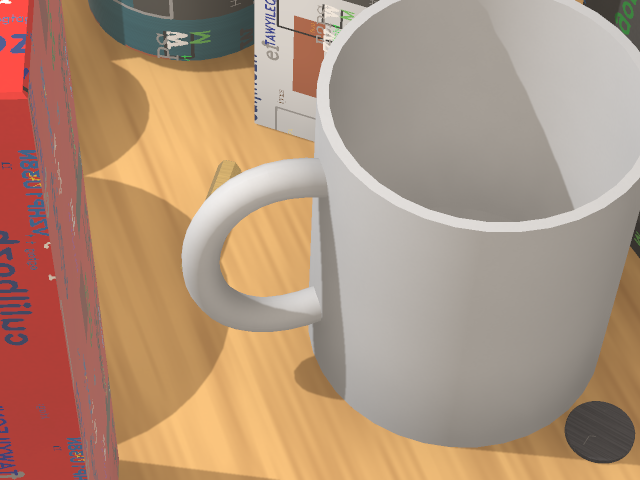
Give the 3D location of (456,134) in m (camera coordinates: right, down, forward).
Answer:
(0.040, -0.031, 0.491)

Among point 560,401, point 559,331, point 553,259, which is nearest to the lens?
point 553,259

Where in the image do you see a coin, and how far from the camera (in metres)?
(599,432), 0.471 metres

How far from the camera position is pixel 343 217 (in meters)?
0.420

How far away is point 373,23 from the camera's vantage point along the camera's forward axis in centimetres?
44.0

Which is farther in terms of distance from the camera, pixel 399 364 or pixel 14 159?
pixel 399 364

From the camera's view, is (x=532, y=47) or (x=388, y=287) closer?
(x=388, y=287)

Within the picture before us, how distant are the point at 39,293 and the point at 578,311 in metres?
0.172

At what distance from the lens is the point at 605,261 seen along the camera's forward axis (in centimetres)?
42.2

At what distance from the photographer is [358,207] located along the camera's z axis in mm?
410

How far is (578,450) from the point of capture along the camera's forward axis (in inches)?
18.38

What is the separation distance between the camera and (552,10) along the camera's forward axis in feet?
1.460

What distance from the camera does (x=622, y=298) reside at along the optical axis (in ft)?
1.648

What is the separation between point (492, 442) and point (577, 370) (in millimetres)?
31

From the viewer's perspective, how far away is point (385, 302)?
42.8 centimetres

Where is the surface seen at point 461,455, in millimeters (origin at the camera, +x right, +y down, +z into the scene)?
(39, 60, 467)

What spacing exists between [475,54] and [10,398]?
0.188m

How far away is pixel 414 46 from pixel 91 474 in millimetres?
156
